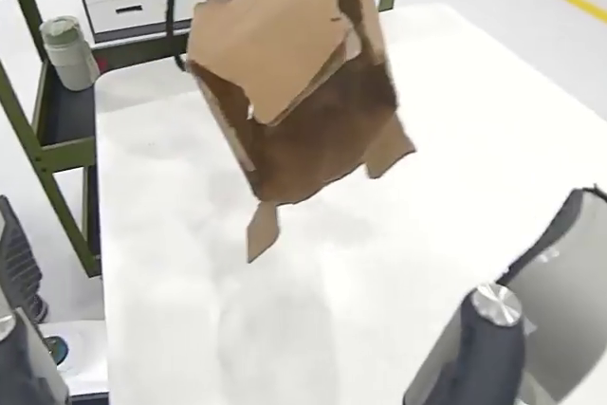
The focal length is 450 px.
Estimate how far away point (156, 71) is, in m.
0.692
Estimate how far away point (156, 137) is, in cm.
58.0
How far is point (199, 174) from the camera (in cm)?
52.5
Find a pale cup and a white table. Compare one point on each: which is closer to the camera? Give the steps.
Pale cup: pixel (67, 54), depth ~ 90.4 cm
White table: pixel (524, 141), depth ~ 50.8 cm
Depths: 50.8 < 90.4
Answer: white table
